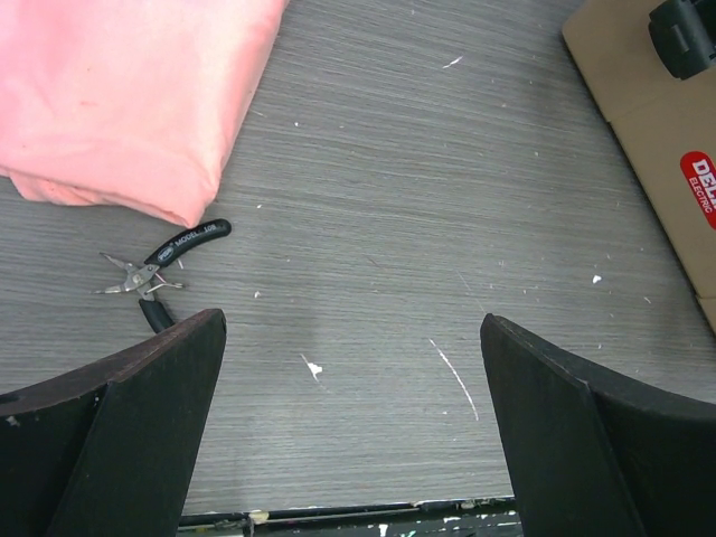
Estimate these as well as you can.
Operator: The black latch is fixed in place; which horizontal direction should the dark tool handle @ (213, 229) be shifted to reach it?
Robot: right
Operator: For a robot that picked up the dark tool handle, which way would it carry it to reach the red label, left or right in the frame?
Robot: right
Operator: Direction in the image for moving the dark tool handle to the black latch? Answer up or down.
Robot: up
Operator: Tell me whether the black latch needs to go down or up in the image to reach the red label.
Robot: down
